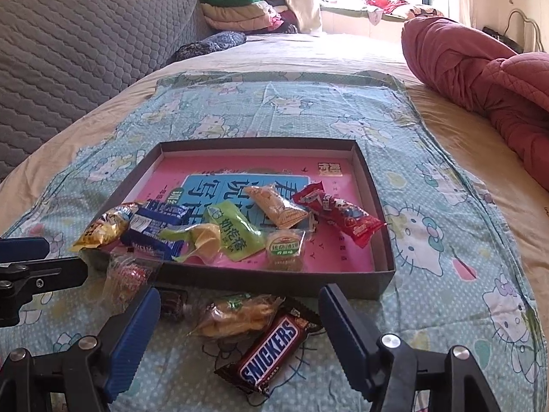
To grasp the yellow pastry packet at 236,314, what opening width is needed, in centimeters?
2.7
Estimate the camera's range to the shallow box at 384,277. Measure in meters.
0.182
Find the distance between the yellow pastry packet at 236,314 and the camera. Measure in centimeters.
17.0
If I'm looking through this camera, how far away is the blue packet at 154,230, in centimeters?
25.7
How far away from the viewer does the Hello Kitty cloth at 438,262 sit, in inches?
8.5
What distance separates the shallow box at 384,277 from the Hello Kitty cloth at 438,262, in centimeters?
9.9
